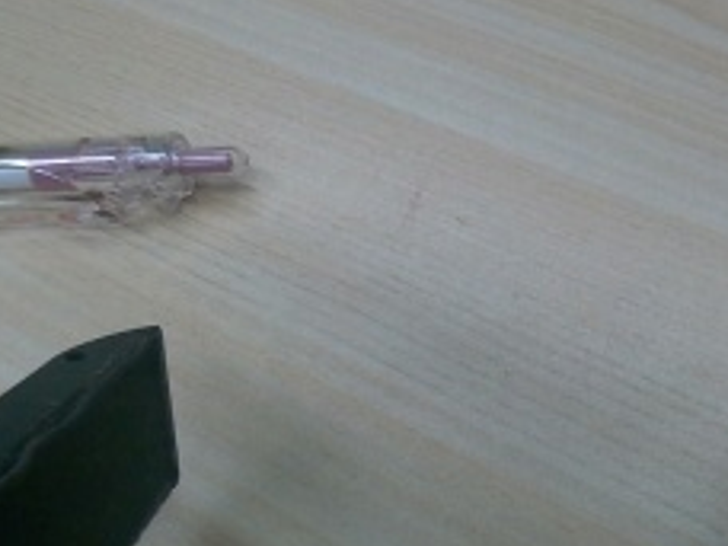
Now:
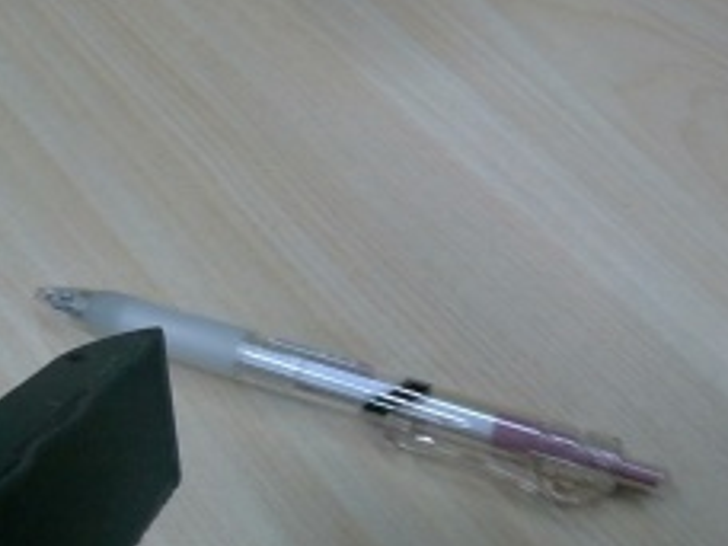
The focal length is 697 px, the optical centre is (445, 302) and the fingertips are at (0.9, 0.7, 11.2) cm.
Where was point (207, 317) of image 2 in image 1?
out of view
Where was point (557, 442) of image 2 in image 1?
[97, 162]
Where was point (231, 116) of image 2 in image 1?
out of view
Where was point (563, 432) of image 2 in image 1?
[105, 148]
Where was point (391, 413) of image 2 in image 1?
out of view
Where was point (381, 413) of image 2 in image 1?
out of view
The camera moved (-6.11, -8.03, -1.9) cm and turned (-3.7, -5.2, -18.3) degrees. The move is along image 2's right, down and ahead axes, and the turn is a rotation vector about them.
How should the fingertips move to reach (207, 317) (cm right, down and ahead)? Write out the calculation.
In image 1: out of view, so can't triangulate
Depth by eye ≈ 16.1 cm
Right of the camera = (x - centre x) · depth / focal length = (207 - 445) · 16.1 / 697 = -5.5 cm
Down from the camera = (y - centre y) · depth / focal length = (317 - 302) · 16.1 / 697 = 0.3 cm
Offset = (right, down, depth) - fingertips = (-5.5, 0.3, 16.1) - (0.9, 0.7, 11.2) = (-6.4, -0.4, 4.9) cm
Between the fingers? no
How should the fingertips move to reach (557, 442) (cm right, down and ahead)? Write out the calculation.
In image 1: (97, 162)
Lens distortion: small
Without the rotation = (97, 162) rotated by (3.7, 5.2, 18.3) degrees = (232, 30)
Shift in y = 30 - 442 = -412 px
Pixels from centre = 30 - 302 = -272 px
Depth = (focal length · move down - pixels from centre · move ahead) / shift = (697 · (-8.03) - (-272) · (-1.9)) / (-412) = (-5596.91 - 516.8) / (-412) = -6113.71 / (-412) = 14.8 cm
Right of the camera = (x - centre x) · depth / focal length = (557 - 445) · 14.8 / 697 = 2.4 cm
Down from the camera = (y - centre y) · depth / focal length = (442 - 302) · 14.8 / 697 = 3.0 cm
Offset = (right, down, depth) - fingertips = (2.4, 3.0, 14.8) - (0.9, 0.7, 11.2) = (1.5, 2.3, 3.6) cm
Between the fingers? no
